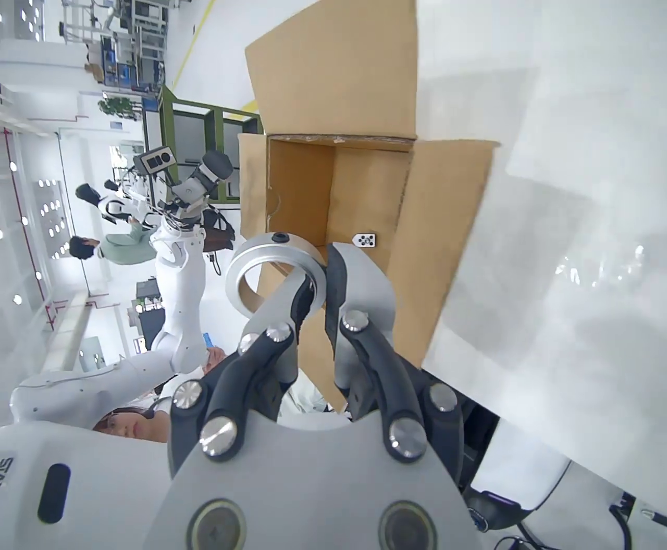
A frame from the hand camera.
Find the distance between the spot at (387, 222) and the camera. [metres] 0.446 m
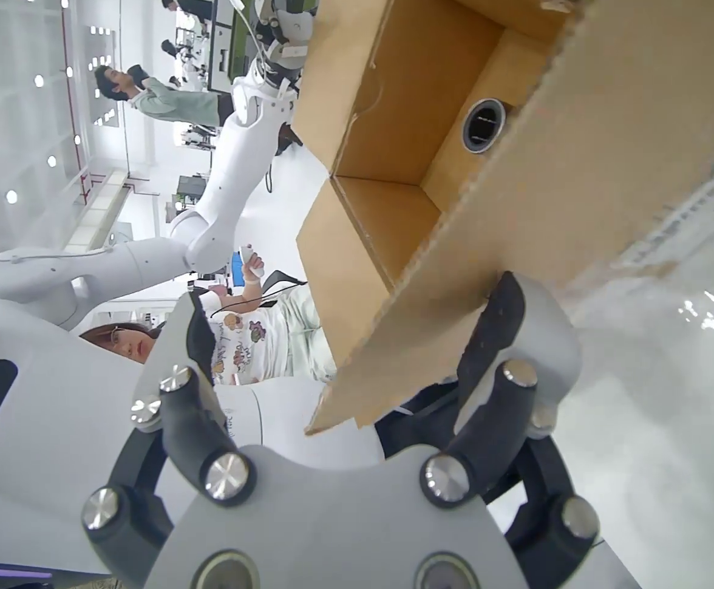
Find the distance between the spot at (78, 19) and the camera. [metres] 3.910 m
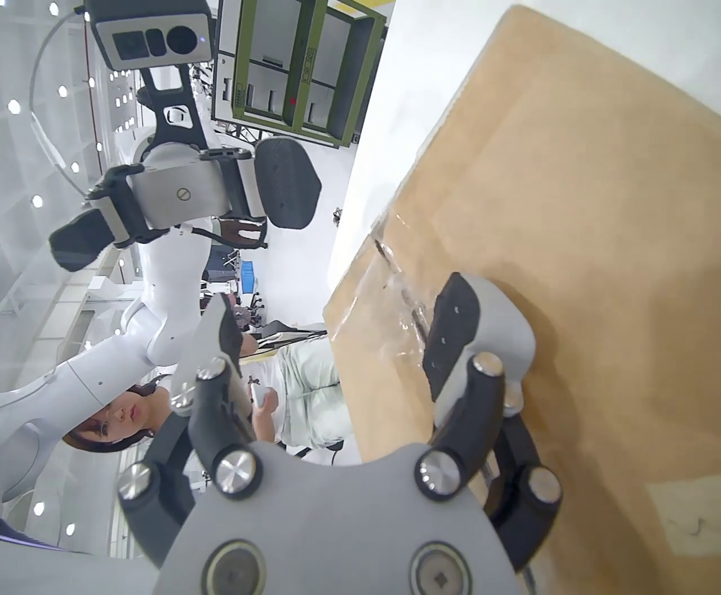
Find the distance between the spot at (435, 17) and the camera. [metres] 0.318 m
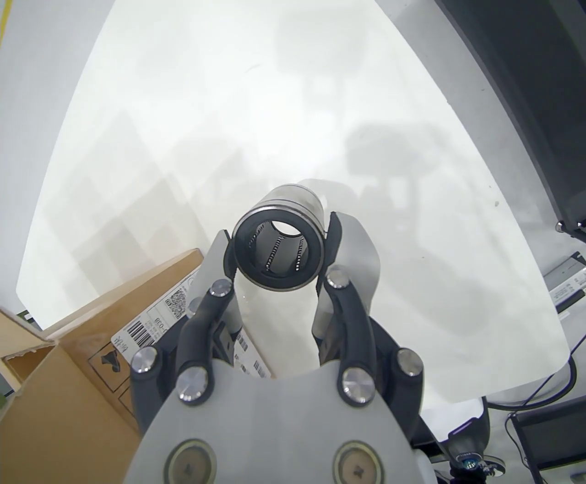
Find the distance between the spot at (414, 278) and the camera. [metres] 0.206 m
